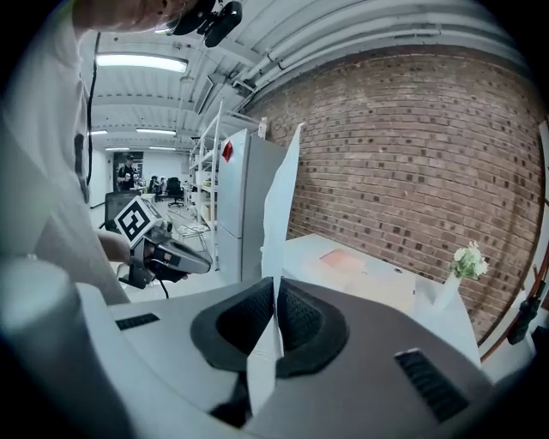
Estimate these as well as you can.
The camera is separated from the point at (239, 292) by 79 millimetres.
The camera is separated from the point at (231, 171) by 1058 millimetres.
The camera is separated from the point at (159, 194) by 4301 millimetres.
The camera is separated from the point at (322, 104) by 1008 millimetres.
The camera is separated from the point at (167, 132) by 3320 millimetres.
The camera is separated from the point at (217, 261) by 1551 millimetres.
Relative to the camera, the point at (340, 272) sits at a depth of 609 millimetres.
